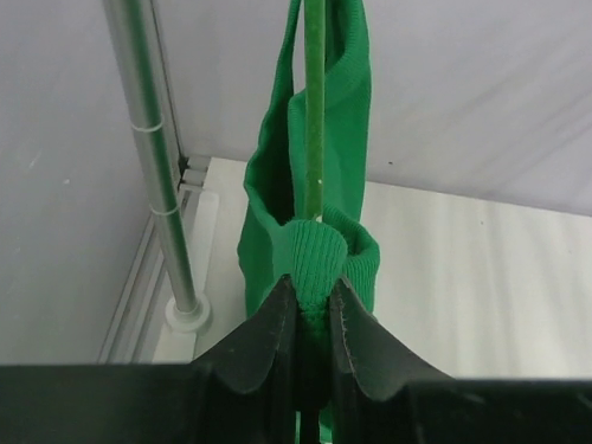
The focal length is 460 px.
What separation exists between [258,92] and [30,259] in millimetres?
352

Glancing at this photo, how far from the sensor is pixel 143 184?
2.211 feet

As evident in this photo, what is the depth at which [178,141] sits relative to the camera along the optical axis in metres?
0.73

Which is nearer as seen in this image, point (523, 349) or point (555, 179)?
point (523, 349)

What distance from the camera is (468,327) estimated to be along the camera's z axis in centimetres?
62.0

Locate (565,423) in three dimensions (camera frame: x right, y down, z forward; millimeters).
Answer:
(18, 14, 31)

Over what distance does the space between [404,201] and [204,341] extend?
370mm

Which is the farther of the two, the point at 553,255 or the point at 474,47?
the point at 553,255

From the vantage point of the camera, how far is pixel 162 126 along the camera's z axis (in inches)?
11.95

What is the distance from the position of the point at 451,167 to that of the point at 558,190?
0.18 m

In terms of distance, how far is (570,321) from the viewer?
63.6cm

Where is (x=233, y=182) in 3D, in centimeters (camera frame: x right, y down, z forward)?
(-9.6, -6.0, 72.0)

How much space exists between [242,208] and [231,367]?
623 millimetres

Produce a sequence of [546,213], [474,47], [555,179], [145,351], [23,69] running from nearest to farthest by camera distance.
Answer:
[23,69]
[474,47]
[145,351]
[555,179]
[546,213]

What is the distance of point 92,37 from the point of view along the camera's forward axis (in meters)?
0.47

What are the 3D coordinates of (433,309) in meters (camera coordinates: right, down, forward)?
(0.190, 0.121, 0.631)

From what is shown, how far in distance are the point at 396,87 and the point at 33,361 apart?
0.51 m

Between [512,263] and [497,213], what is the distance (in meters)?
0.09

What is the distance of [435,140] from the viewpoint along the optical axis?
65.7cm

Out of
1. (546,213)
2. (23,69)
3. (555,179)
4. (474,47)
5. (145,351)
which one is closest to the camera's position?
(23,69)

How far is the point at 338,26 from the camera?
0.17 metres

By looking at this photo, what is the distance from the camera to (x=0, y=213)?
0.37 metres

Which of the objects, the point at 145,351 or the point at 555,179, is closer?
the point at 145,351
